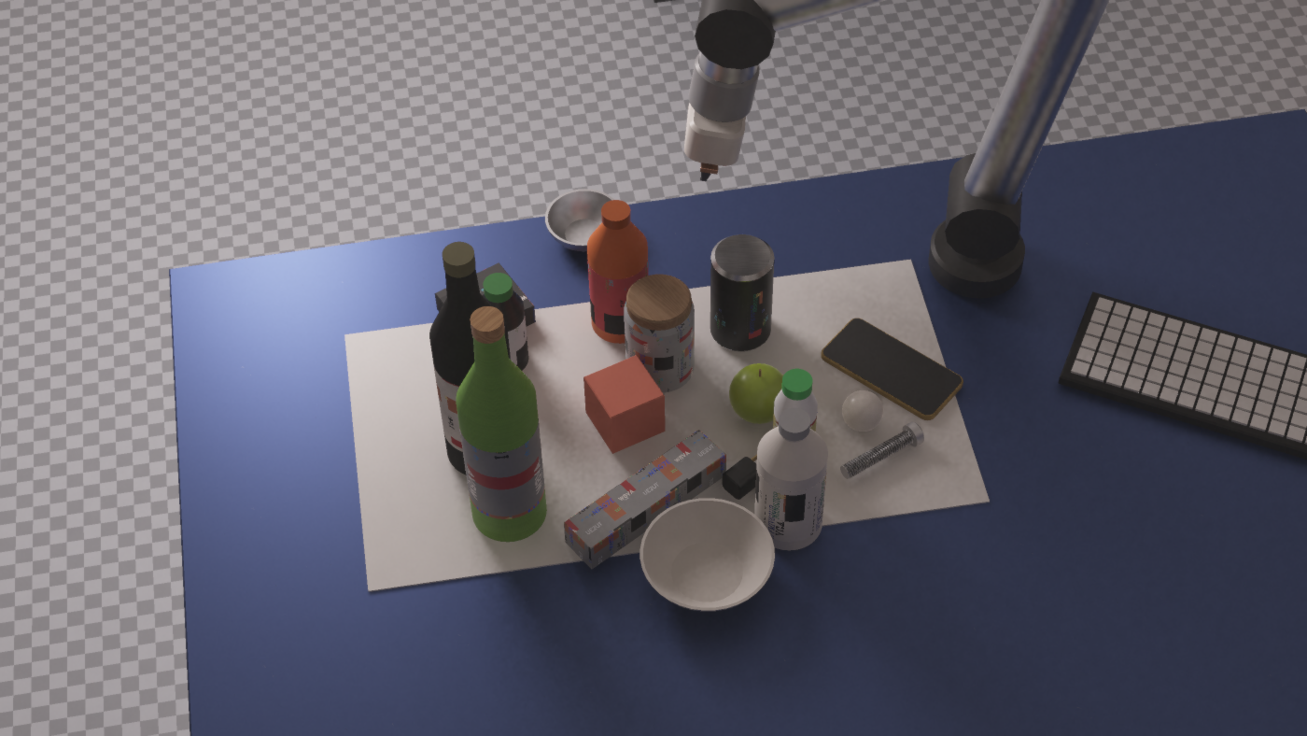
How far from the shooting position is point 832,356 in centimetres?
222.4

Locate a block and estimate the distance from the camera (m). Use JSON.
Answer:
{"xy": [625, 403], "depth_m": 2.119}

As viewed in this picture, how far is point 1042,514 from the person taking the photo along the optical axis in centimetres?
210.4

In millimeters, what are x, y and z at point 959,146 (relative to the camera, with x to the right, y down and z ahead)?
(500, -363, 3405)

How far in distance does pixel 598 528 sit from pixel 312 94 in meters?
1.66

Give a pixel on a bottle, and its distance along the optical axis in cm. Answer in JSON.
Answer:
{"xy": [792, 481], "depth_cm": 198.7}

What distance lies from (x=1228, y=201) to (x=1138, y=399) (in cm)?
33.1

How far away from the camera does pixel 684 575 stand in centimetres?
205.6

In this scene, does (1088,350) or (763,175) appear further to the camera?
(763,175)

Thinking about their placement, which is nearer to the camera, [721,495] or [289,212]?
[721,495]

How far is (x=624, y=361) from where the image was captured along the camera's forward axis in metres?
2.15

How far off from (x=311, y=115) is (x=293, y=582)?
155.8cm

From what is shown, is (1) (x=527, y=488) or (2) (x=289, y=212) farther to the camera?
(2) (x=289, y=212)

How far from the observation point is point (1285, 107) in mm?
3451

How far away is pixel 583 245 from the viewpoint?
2.30m

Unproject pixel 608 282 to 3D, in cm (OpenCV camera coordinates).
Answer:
(-4.7, -8.9, 217.5)

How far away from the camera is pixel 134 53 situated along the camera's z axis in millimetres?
3574

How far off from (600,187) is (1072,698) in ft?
5.21

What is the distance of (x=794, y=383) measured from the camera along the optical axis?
2052 millimetres
